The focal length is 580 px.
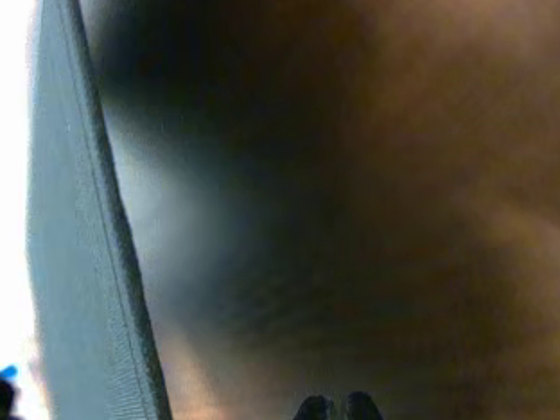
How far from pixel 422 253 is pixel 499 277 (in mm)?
20

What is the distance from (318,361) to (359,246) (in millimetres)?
54

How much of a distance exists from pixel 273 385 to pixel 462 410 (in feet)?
0.32

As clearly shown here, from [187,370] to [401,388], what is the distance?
0.17 meters

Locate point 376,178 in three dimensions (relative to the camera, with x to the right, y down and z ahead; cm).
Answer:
(2.3, -0.7, 13.4)

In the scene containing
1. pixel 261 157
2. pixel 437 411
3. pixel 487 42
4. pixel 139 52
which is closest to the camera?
pixel 487 42

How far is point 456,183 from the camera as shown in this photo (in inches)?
4.51

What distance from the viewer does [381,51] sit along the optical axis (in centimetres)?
12.0

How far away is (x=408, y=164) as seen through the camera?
0.406 feet

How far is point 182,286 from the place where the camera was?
0.870ft

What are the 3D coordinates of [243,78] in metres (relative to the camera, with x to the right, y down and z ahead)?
(-0.010, -0.037, 0.166)

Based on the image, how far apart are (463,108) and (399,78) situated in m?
0.02

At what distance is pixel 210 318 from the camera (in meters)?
0.25

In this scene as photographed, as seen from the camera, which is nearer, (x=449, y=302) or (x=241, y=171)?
(x=449, y=302)

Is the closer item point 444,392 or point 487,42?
point 487,42

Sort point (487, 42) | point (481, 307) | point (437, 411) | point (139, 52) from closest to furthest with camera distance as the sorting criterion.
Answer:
point (487, 42) → point (481, 307) → point (437, 411) → point (139, 52)

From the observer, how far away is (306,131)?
0.15m

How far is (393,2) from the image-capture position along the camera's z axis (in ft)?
0.37

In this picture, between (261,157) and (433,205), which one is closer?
(433,205)

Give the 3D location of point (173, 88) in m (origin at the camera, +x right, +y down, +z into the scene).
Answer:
(-0.036, -0.042, 0.205)

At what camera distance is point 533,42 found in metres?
0.09

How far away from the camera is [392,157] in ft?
0.42
